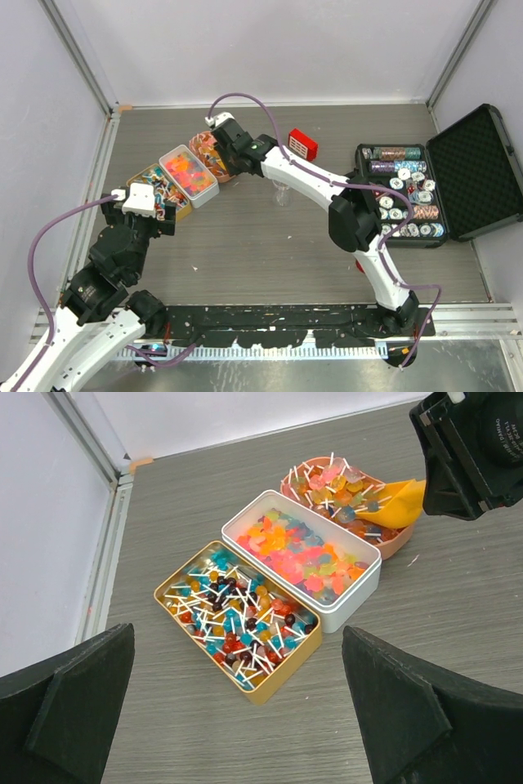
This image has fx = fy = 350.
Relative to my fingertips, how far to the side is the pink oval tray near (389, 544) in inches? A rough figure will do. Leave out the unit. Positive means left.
-7
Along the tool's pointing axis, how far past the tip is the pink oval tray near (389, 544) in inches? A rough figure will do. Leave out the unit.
9
